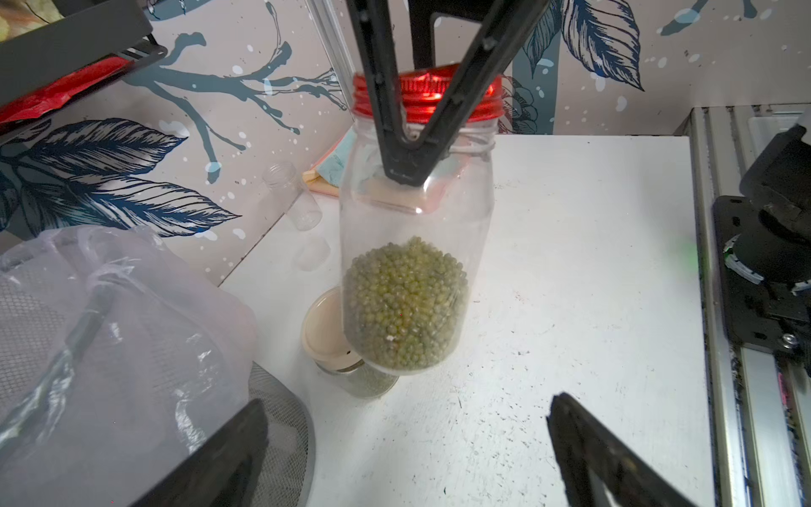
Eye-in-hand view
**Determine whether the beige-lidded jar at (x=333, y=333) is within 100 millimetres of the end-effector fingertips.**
No

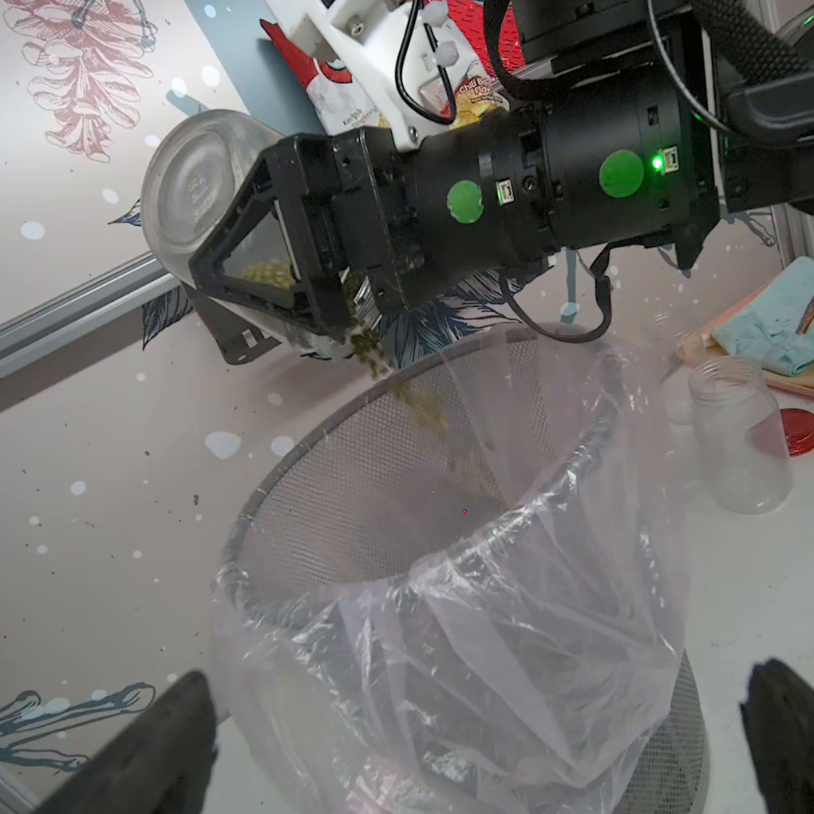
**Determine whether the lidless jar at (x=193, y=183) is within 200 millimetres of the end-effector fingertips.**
No

